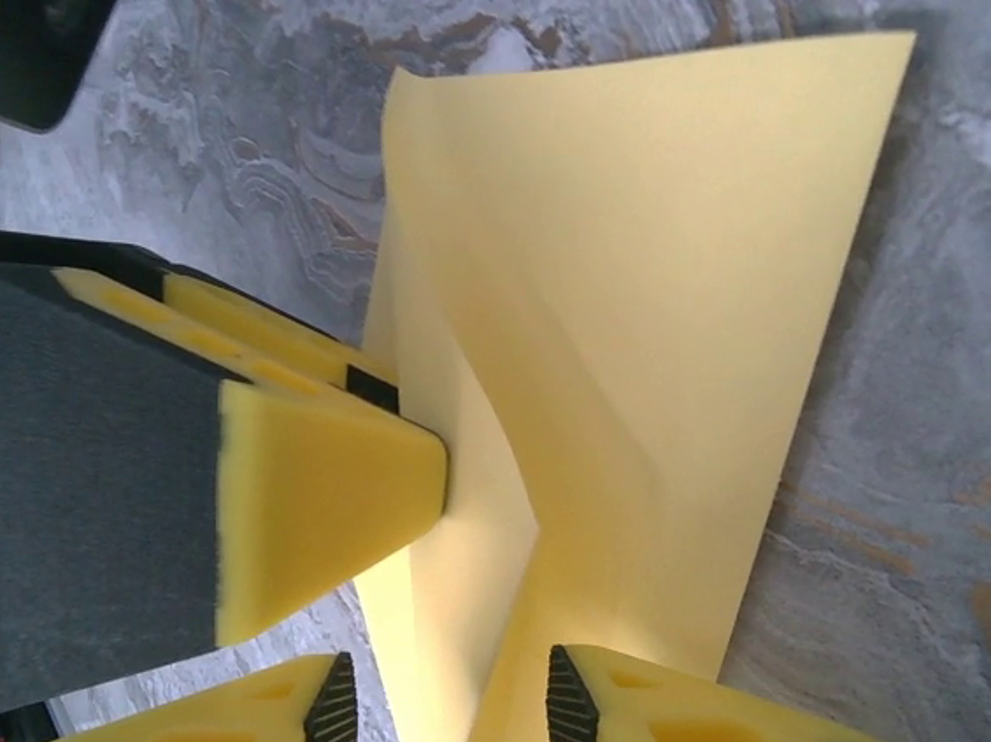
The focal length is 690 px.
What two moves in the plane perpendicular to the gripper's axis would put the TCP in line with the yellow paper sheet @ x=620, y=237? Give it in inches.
1.0 in to the right, then 2.1 in up
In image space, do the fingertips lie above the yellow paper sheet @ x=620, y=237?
no
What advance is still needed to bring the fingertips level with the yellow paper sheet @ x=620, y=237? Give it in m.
0.038 m
